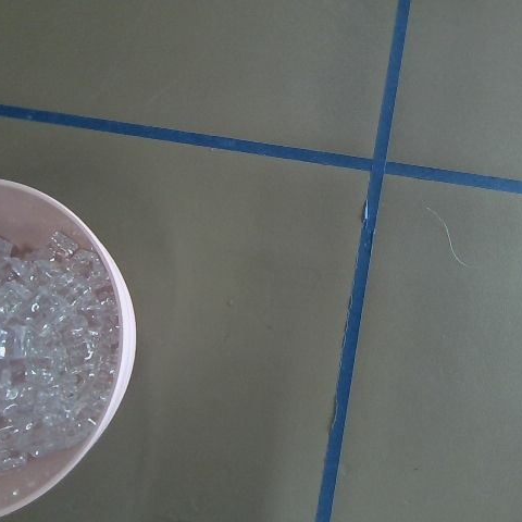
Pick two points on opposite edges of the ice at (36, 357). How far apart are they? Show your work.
Real size ≈ 14.2 cm
Endpoints: (36, 250), (36, 457)
Size in the image = 457 - 250 = 207 px
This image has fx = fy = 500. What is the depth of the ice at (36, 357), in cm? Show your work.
Depth = focal length * real size / size in the image = 500 * 14.2 / 207 = 34.3 cm
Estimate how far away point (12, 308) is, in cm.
34.3
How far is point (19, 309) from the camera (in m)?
0.344
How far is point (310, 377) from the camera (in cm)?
37.7
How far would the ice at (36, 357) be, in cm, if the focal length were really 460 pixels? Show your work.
Depth = focal length * real size / size in the image = 460 * 14.2 / 207 = 31.6 cm
